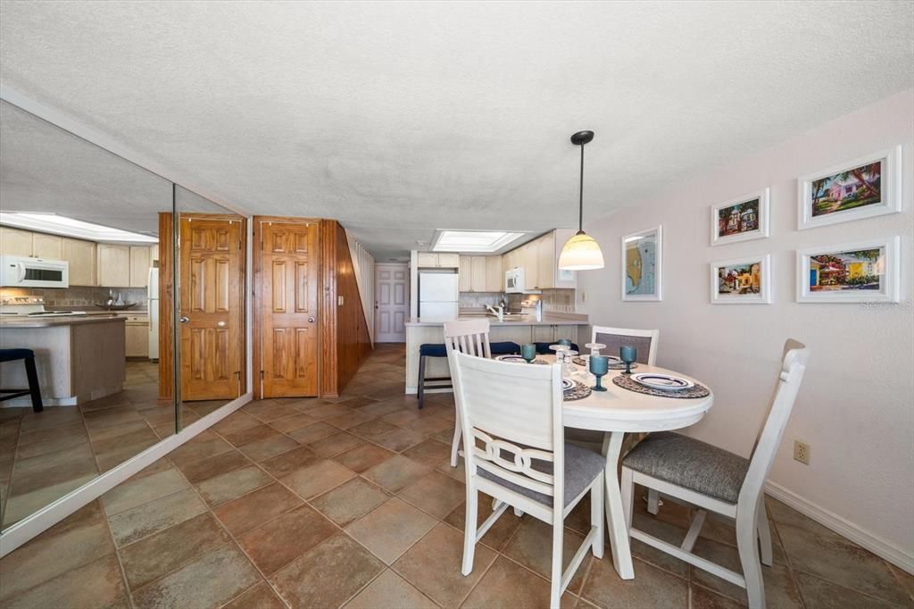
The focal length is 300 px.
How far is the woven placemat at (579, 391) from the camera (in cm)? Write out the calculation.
Edges: (562, 391), (592, 391)
True size ≈ 13.8 cm
Size in pixels = 592 - 562 = 30 px
Depth = focal length * true size / size in pixels = 300 * 13.8 / 30 = 138.0 cm
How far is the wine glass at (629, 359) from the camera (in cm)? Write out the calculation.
Edges: (628, 345), (628, 374)
True size ≈ 16.7 cm
Size in pixels = 374 - 345 = 29 px
Depth = focal length * true size / size in pixels = 300 * 16.7 / 29 = 172.8 cm
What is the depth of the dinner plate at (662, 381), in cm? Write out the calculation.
Edges: (629, 376), (694, 386)
True size ≈ 34.3 cm
Size in pixels = sqrt((694 - 629)^2 + (386 - 376)^2) = 66 px
Depth = focal length * true size / size in pixels = 300 * 34.3 / 66 = 155.9 cm
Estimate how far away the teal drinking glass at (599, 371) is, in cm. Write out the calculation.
Edges: (598, 355), (598, 391)
True size ≈ 17.4 cm
Size in pixels = 391 - 355 = 36 px
Depth = focal length * true size / size in pixels = 300 * 17.4 / 36 = 145.0 cm
